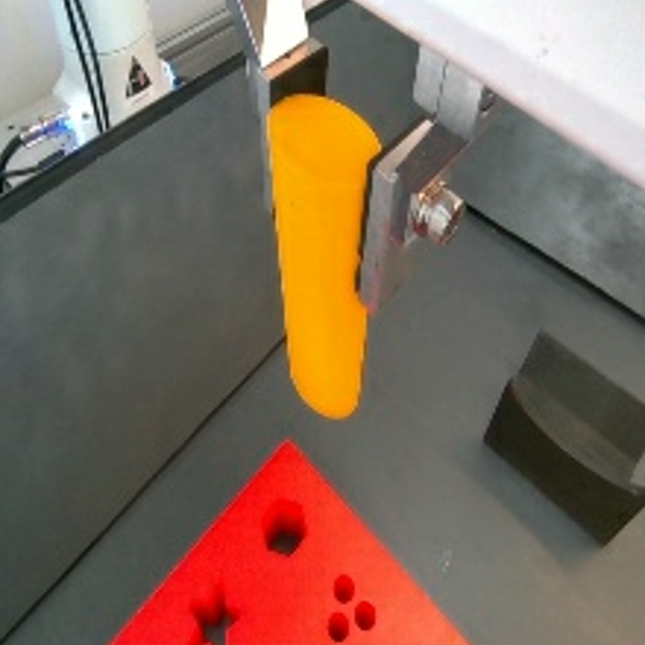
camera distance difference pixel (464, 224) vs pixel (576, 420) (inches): 6.1
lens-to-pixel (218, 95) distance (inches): 18.4
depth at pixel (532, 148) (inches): 23.3
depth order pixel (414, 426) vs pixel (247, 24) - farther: pixel (414, 426)
